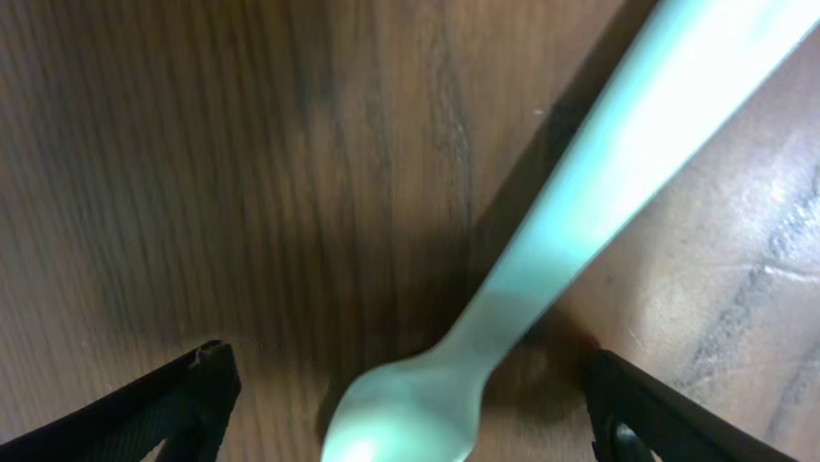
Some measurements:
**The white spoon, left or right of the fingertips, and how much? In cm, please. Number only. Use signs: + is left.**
-5.2

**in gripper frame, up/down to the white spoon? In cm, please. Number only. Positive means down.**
-7.1

